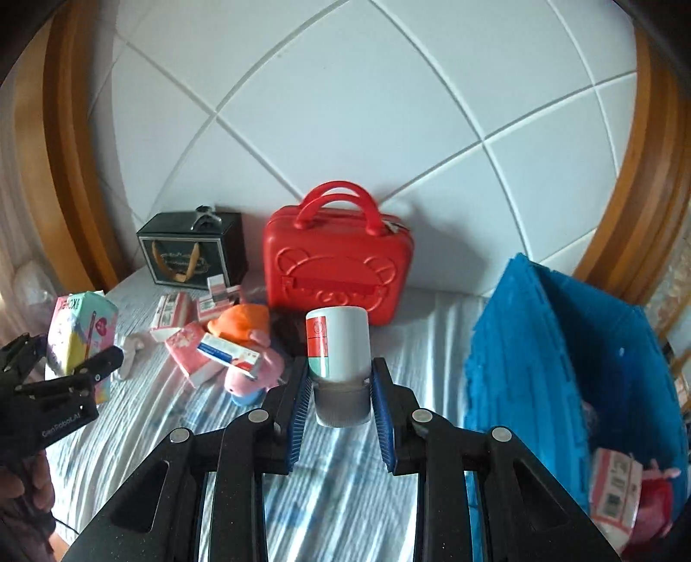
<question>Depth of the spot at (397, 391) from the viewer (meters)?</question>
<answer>0.093 m.</answer>
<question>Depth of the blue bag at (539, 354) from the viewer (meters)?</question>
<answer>0.241 m.</answer>
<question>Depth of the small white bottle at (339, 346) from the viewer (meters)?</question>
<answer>0.112 m.</answer>
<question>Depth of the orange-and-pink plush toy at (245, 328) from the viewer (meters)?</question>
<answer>0.472 m.</answer>
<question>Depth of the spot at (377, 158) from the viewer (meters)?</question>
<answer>0.505 m.</answer>
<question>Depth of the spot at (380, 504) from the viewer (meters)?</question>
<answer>0.328 m.</answer>
